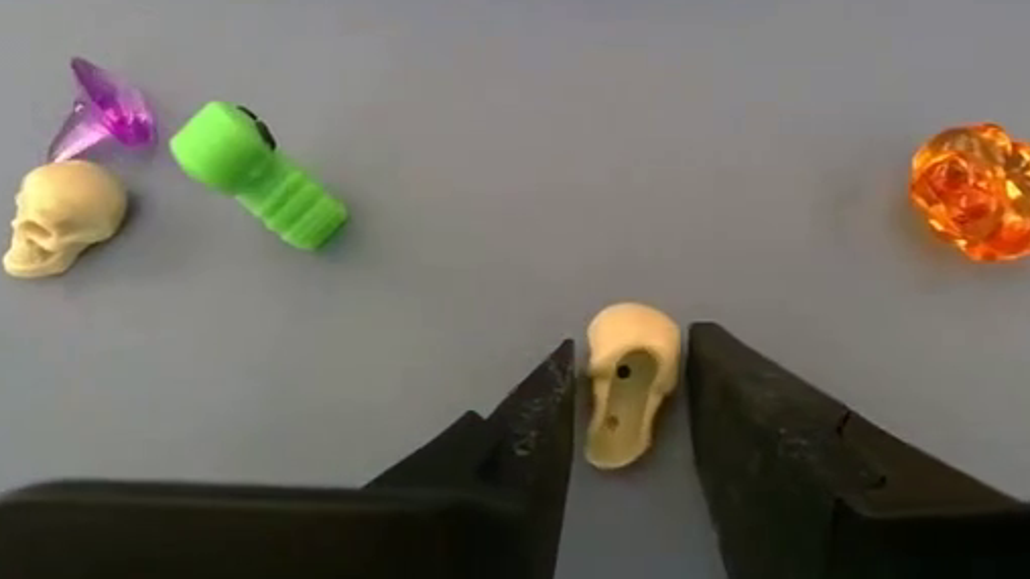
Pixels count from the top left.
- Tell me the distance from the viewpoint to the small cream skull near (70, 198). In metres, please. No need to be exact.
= 0.12
